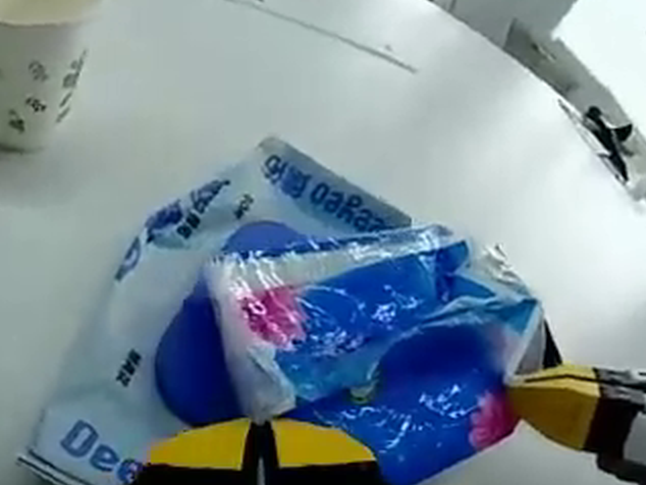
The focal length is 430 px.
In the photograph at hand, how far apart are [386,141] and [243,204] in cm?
19.1

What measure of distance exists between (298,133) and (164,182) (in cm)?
12.2

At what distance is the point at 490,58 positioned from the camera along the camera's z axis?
3.188 feet

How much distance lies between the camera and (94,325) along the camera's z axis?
14.6 cm

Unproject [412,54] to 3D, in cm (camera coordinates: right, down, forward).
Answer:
(14.0, -27.7, 58.9)

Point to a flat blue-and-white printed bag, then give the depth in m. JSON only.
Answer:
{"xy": [147, 357], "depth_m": 0.152}

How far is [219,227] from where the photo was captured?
0.684 feet

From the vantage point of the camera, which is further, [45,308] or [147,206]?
[147,206]

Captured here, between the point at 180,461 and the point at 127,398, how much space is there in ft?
0.212

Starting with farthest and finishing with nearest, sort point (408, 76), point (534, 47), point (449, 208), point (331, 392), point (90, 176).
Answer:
1. point (534, 47)
2. point (408, 76)
3. point (449, 208)
4. point (90, 176)
5. point (331, 392)

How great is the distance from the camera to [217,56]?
1.033 feet

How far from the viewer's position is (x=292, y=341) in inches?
5.47

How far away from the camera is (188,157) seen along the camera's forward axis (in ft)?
0.767

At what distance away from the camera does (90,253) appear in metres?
0.170

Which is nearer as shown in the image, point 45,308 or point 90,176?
point 45,308

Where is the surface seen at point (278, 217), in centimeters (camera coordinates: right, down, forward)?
(-2.4, -1.4, 22.9)

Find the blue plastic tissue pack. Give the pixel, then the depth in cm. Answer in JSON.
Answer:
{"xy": [361, 357], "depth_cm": 14.7}

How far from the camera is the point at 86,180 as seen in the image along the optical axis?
0.619 feet

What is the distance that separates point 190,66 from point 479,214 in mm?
281

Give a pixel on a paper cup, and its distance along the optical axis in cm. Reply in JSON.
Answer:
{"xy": [29, 47], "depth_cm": 12.7}
